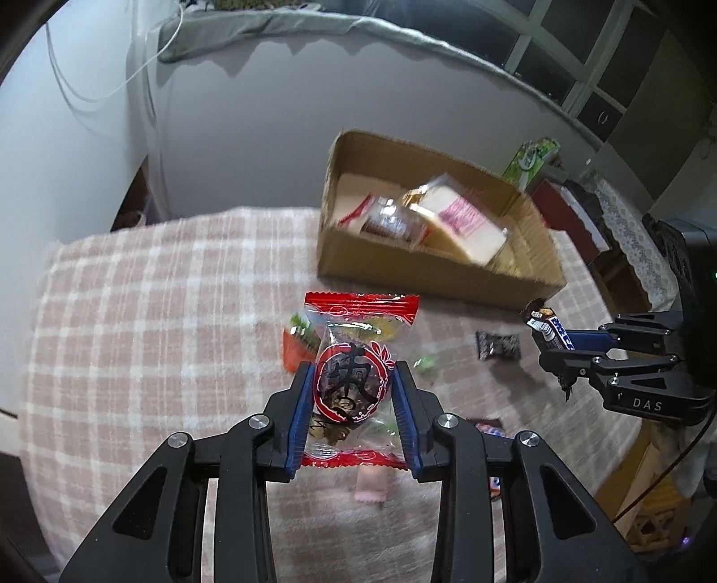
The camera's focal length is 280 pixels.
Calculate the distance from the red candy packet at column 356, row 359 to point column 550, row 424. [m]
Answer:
0.242 meters
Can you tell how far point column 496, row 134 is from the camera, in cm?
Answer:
65.4 centimeters
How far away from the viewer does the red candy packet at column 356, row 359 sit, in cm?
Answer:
11.8 centimeters
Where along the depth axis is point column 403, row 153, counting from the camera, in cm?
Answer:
29.1 centimeters
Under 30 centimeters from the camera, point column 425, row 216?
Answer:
yes
